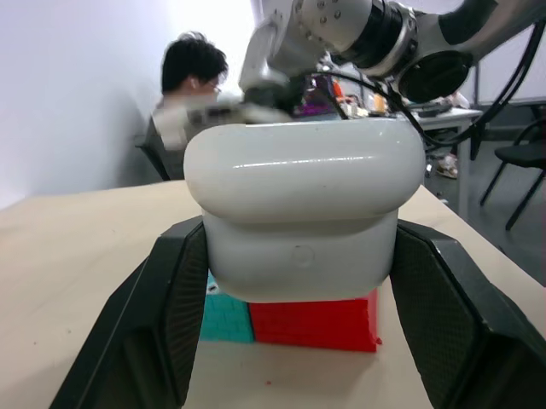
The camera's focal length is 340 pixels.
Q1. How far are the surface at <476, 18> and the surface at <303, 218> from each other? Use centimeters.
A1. 28.0 cm

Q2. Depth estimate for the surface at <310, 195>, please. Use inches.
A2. 2.9 in

